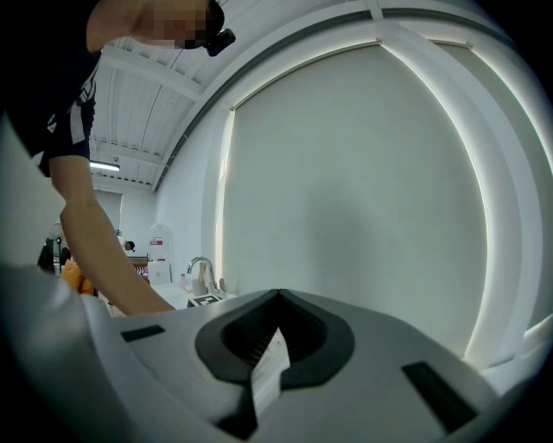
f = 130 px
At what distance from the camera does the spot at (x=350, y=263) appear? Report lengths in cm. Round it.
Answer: Around 49 centimetres.
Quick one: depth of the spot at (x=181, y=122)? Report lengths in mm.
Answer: Its depth is about 1329 millimetres.
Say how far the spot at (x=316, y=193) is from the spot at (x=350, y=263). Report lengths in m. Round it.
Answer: It's about 0.35 metres.
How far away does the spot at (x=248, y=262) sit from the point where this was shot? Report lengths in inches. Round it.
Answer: Somewhere near 32 inches.
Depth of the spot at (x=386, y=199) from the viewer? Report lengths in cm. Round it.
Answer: Its depth is about 43 centimetres.
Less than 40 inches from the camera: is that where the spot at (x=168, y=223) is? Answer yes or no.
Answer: no
